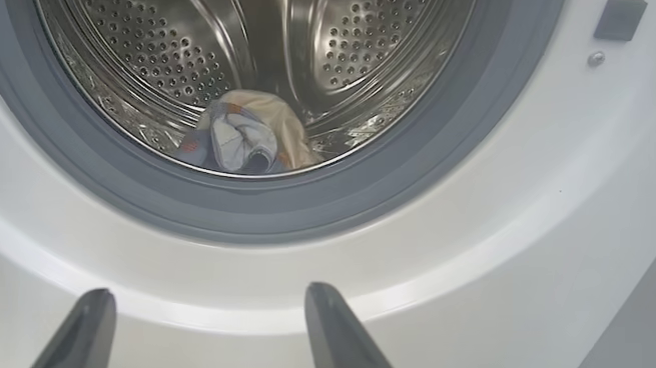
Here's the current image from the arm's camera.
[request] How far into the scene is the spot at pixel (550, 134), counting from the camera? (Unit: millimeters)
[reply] Roughly 349 mm.
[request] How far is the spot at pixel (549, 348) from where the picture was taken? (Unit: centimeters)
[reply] It's 43.8 cm away.
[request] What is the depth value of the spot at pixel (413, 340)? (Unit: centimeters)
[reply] The spot at pixel (413, 340) sits about 41.8 cm away.
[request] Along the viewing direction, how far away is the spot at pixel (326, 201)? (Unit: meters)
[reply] Approximately 0.360 m.
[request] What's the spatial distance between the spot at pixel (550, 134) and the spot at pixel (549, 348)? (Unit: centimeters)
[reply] Best guess: 19.2 cm.
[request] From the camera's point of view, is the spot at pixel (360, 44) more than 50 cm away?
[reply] yep
